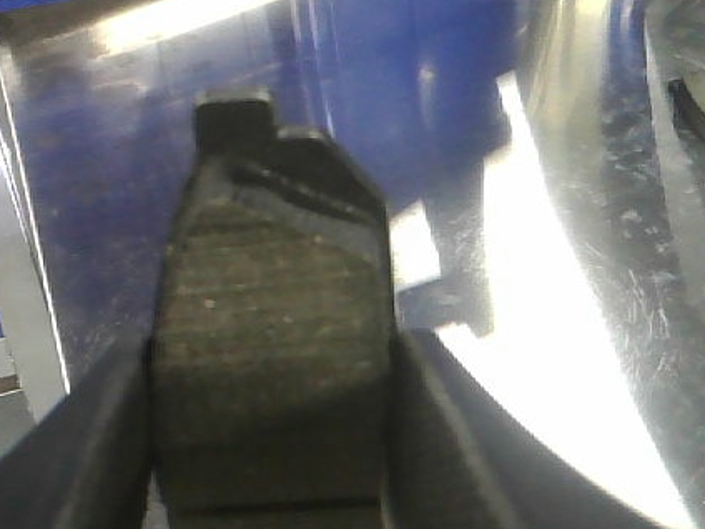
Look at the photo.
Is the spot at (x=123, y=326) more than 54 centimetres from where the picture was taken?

Nope.

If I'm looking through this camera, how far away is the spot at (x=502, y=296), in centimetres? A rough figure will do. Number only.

45

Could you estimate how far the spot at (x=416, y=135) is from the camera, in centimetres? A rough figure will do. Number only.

54

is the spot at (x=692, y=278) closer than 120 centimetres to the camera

Yep.

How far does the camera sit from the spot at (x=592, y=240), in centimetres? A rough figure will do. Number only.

48

